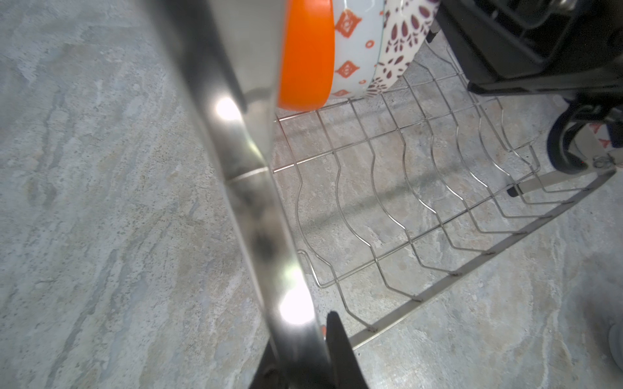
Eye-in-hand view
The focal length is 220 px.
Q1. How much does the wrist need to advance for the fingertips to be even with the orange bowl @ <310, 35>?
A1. ~66 millimeters.

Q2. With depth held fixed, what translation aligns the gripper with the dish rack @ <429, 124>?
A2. Right by 156 millimeters, then up by 43 millimeters.

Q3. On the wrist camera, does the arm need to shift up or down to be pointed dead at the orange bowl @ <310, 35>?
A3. Up.

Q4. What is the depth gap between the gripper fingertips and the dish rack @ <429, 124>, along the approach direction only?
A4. ~218 millimeters.

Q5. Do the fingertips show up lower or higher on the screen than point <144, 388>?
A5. Higher.

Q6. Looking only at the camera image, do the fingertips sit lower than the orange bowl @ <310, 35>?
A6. Yes.

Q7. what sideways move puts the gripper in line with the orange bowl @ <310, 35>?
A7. Right by 3 millimeters.

